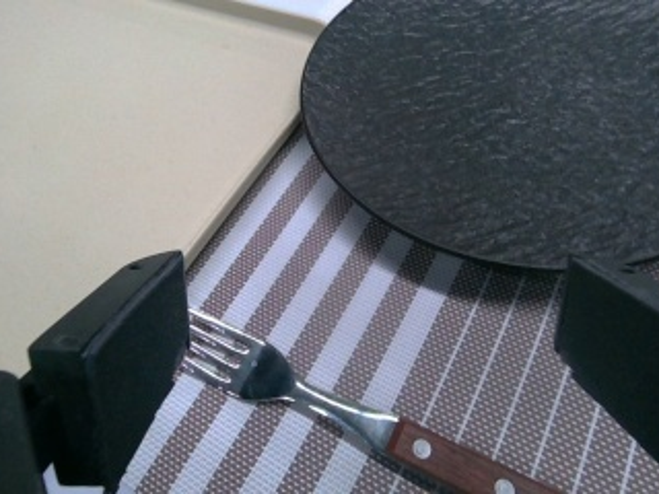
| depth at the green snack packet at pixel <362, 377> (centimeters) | no green snack packet visible |
| fork position in the image | <289, 383> |
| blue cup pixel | blue cup not found |
| camera-to-spot at <91, 66> distance (centimeters) | 29 |
